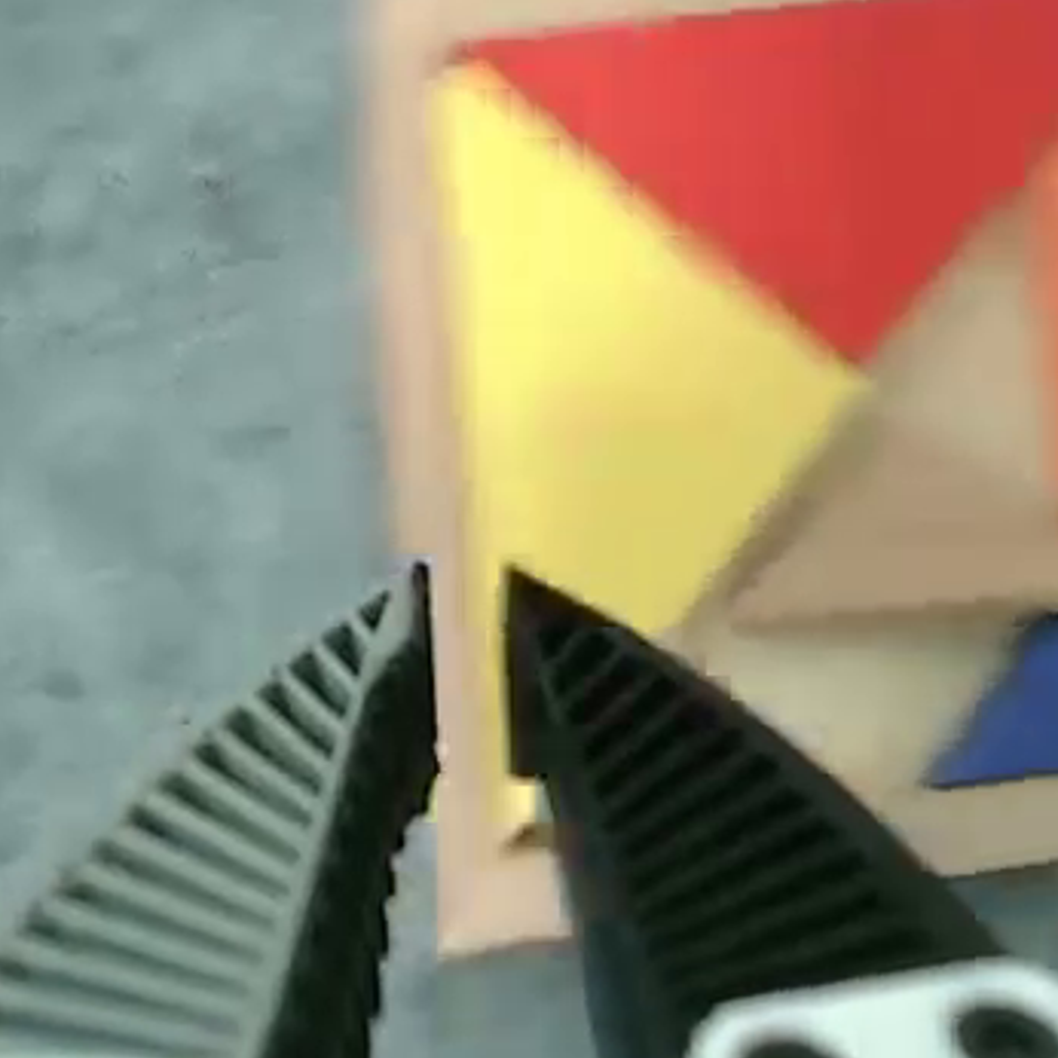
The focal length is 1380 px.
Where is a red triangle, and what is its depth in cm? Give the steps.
Position in the image: (839, 139)
Opposite edges: (830, 1), (868, 356)
Span in pixels = sqrt((868 - 830)^2 + (356 - 1)^2) = 357 px
Physical span ≈ 4.7 cm
Depth = focal length * physical span / span in pixels = 1380 * 4.7 / 357 = 18.2 cm
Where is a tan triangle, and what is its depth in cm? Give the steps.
Position in the image: (912, 530)
Opposite edges: (918, 433), (928, 610)
Span in pixels = sqrt((928 - 918)^2 + (610 - 433)^2) = 177 px
Physical span ≈ 2.3 cm
Depth = focal length * physical span / span in pixels = 1380 * 2.3 / 177 = 17.9 cm
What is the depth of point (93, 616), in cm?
18.1
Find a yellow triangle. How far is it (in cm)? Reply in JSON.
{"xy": [640, 402], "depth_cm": 17.4}
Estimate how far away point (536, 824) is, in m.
0.17
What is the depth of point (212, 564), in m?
0.18
